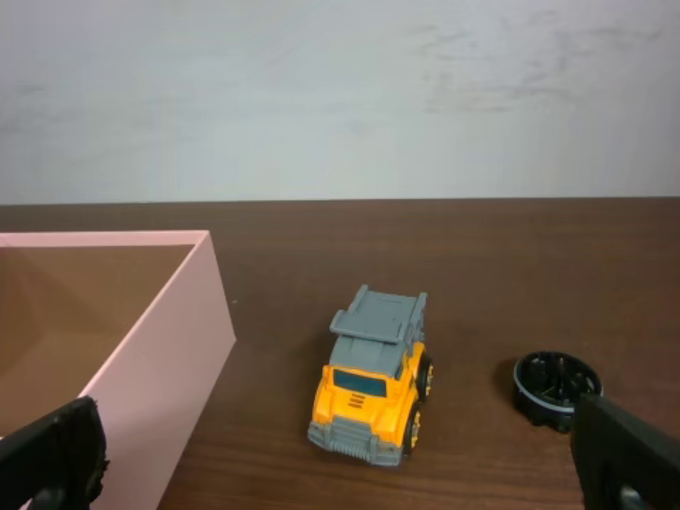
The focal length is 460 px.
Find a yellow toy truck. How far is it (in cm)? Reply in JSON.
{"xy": [378, 371], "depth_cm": 25.8}
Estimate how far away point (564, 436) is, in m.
0.28
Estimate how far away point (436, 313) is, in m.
0.40
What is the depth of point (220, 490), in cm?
26.9
